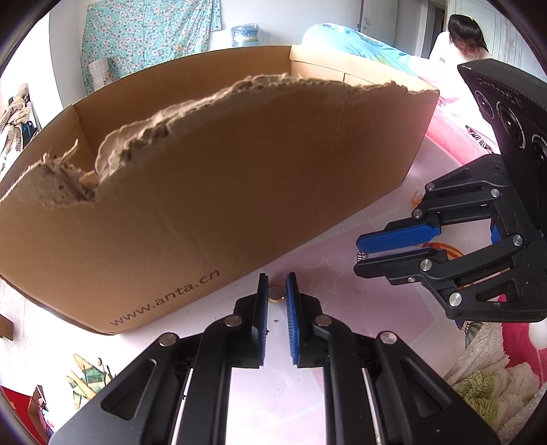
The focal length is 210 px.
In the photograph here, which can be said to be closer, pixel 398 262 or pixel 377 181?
pixel 398 262

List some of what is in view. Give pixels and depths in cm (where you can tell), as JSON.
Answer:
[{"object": "ring", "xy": [276, 292]}, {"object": "cardboard box", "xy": [212, 178], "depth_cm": 6.2}]

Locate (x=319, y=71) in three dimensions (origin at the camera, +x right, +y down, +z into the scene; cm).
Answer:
(5.6, -19.1, 19.6)

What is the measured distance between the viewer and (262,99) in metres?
0.05

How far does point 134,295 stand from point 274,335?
0.08 meters

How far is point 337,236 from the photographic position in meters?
0.15

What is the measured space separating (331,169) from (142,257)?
0.297 ft

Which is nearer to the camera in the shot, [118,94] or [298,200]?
[298,200]

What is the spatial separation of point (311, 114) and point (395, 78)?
0.501ft

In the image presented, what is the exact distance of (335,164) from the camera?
0.09 m

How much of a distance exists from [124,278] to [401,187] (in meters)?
0.23

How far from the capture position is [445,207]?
9.3cm

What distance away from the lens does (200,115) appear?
4.4cm

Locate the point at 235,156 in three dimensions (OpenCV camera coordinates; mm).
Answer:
(-11, -23, 61)

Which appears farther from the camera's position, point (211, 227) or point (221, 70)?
point (221, 70)

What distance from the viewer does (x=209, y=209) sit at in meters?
0.07

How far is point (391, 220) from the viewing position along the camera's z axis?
155mm

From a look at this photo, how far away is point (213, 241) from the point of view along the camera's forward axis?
88mm
